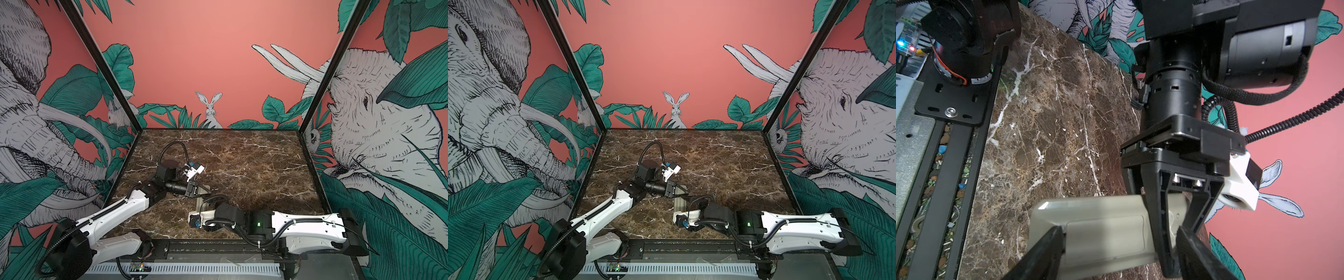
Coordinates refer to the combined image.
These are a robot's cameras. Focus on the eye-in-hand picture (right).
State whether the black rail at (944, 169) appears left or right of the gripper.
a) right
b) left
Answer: b
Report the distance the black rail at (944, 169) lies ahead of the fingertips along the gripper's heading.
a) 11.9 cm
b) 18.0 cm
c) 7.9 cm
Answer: a
